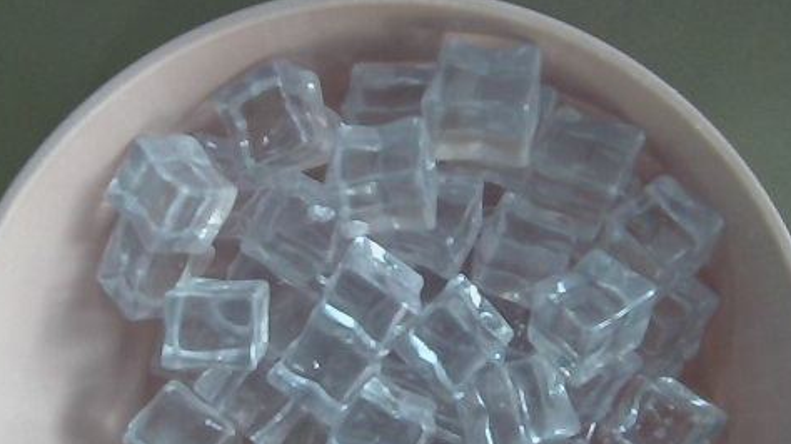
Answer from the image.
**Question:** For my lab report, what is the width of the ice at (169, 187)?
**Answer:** 2.9 centimetres

